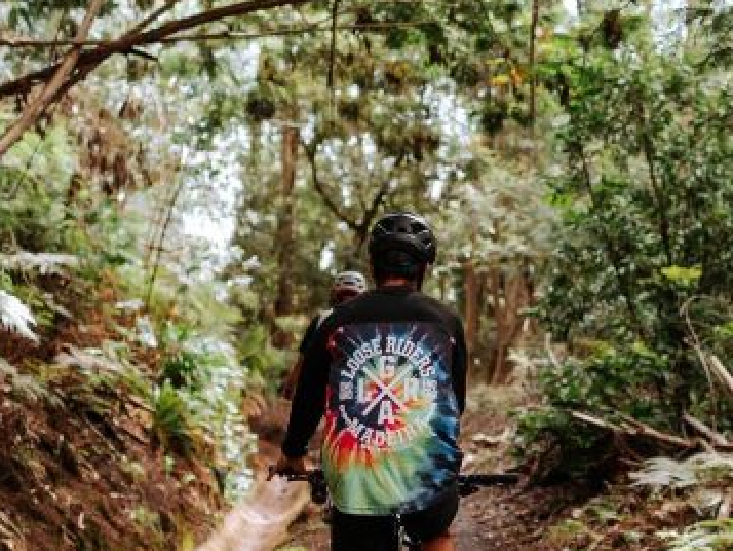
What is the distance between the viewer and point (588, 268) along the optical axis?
39.7ft

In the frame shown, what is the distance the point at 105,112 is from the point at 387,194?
525 inches

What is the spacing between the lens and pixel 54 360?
37.4 ft

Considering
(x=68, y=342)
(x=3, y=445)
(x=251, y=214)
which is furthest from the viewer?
(x=251, y=214)

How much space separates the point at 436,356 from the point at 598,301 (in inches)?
294

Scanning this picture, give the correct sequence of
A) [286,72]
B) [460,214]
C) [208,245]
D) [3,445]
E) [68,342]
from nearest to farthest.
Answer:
[3,445] < [68,342] < [286,72] < [208,245] < [460,214]

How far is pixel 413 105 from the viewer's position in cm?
1463

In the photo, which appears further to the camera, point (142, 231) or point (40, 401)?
point (142, 231)

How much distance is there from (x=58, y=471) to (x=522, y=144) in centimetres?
1594

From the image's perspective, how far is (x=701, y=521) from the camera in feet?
28.1

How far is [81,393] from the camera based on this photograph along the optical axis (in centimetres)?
1132

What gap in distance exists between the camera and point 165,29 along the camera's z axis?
23.2ft

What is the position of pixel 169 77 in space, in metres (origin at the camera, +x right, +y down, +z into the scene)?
(-2.31, -2.35, 15.26)

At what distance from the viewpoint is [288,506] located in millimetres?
16400

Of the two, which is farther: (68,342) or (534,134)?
(534,134)

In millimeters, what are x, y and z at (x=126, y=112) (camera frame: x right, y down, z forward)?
(-1812, -1235, 9809)

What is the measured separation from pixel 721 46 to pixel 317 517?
889 centimetres

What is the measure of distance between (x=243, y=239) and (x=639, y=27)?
19.5 meters

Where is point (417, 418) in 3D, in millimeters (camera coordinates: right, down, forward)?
(208, 571, 4792)

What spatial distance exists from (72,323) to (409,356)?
814 centimetres

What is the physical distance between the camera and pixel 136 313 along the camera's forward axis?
1442 cm

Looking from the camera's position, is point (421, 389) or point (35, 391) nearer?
point (421, 389)

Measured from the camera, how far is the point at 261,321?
26468mm
